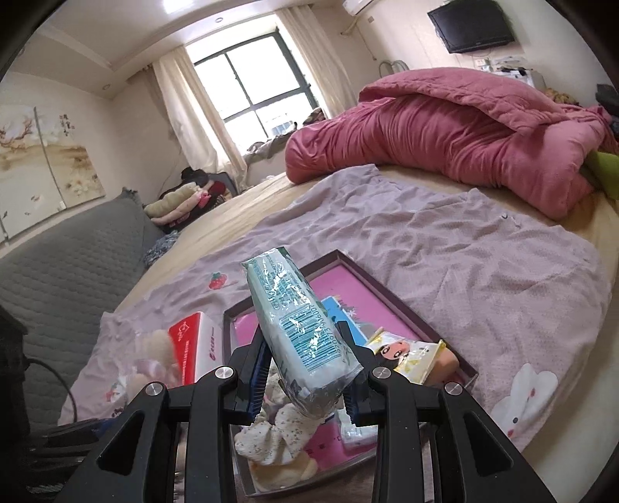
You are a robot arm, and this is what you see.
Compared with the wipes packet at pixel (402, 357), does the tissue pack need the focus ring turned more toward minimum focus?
yes
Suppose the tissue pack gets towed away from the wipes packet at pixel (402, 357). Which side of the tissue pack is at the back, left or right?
right
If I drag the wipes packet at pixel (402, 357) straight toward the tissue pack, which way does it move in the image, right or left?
left
